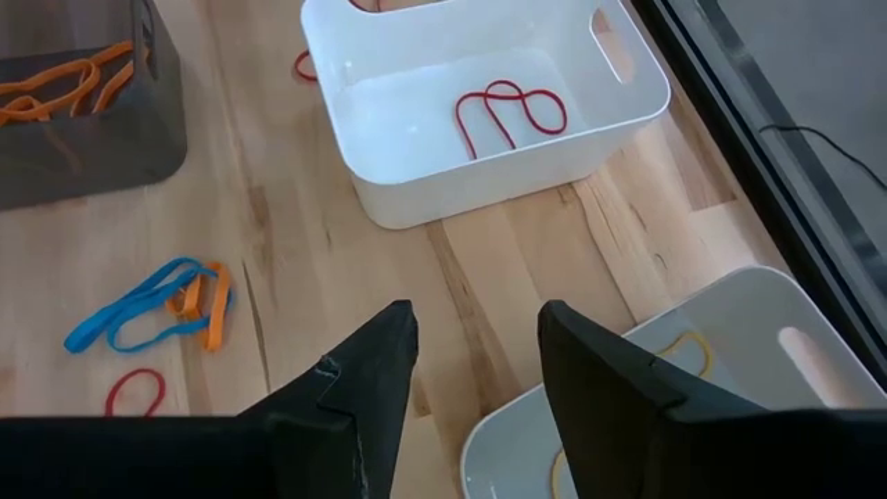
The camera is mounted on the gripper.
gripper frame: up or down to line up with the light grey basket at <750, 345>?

Down.

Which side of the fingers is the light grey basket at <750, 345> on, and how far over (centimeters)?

16.9 centimeters right.

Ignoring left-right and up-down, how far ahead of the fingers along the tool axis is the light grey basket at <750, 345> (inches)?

5.1 inches.

